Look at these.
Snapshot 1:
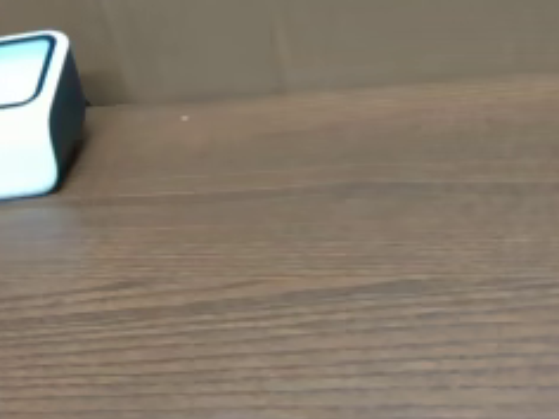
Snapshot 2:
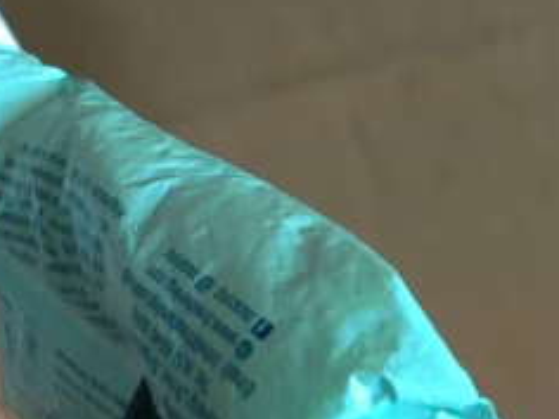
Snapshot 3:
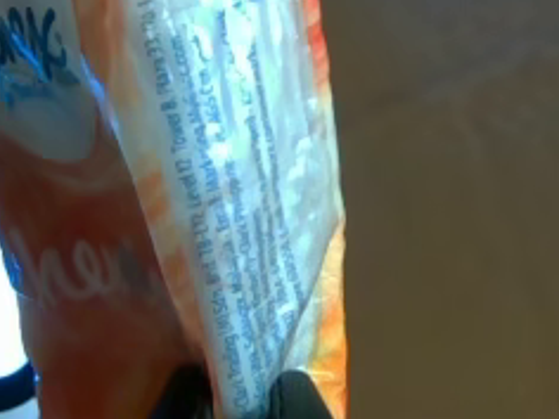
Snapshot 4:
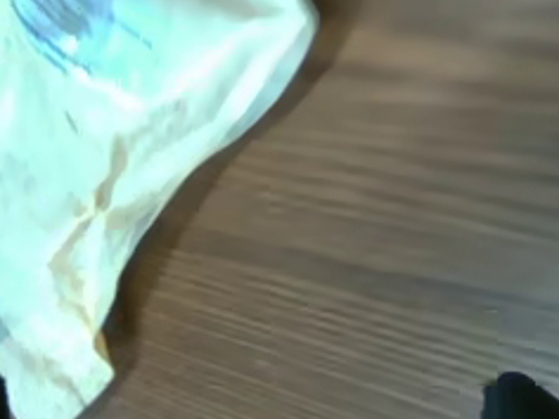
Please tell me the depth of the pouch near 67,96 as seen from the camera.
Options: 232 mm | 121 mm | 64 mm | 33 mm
232 mm
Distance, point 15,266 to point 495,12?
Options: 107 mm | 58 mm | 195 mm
195 mm
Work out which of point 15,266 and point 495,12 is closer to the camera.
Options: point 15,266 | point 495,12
point 495,12
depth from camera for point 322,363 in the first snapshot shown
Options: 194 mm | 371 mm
371 mm
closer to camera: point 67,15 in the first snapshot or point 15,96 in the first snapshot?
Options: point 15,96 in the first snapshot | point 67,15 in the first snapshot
point 15,96 in the first snapshot
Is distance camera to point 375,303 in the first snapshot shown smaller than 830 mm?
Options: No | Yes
Yes
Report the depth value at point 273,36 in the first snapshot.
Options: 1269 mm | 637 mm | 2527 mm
637 mm
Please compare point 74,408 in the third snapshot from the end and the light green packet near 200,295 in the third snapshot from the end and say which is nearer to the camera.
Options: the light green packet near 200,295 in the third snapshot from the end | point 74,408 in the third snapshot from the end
the light green packet near 200,295 in the third snapshot from the end
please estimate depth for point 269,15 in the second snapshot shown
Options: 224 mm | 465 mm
224 mm
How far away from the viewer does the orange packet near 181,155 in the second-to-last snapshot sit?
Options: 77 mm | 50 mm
77 mm
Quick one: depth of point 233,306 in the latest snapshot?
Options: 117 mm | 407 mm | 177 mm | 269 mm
269 mm
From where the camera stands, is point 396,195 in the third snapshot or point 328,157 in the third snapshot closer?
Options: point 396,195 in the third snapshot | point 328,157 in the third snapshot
point 328,157 in the third snapshot
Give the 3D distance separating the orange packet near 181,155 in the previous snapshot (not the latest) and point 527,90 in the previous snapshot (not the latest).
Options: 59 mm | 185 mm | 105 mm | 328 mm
185 mm
